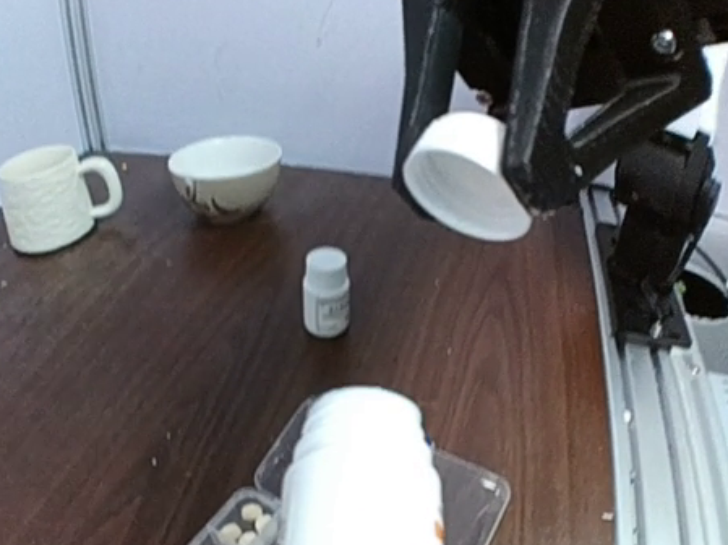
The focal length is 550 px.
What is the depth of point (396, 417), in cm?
10.7
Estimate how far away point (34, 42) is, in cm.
62.4
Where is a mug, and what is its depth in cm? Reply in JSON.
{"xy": [46, 198], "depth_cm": 47.4}
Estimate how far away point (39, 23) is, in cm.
62.2
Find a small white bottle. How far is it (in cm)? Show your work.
Pixel: (326, 281)
Opposite edges: (326, 247), (326, 338)
Size in pixels = 338 - 247 = 91 px
Actual size: about 6.7 cm
Depth = focal length * actual size / size in pixels = 550 * 6.7 / 91 = 40.5 cm
